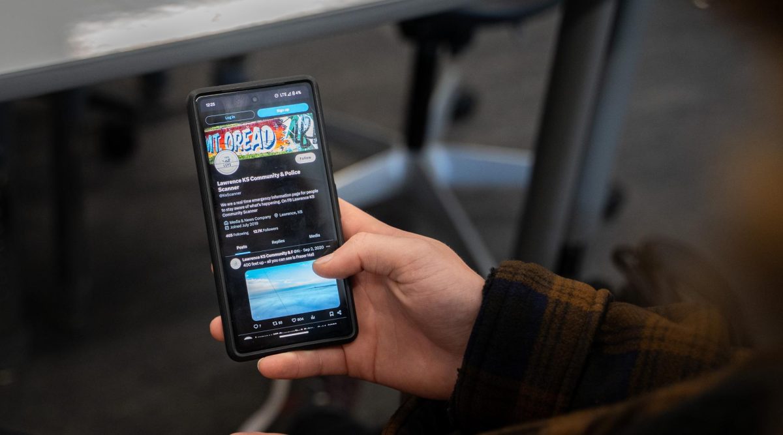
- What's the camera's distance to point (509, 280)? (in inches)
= 23.5
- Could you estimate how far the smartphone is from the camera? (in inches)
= 26.4
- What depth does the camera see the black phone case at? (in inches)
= 26.1
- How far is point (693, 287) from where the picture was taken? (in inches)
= 34.9
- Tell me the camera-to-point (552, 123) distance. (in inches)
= 36.4
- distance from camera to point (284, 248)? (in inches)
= 26.4
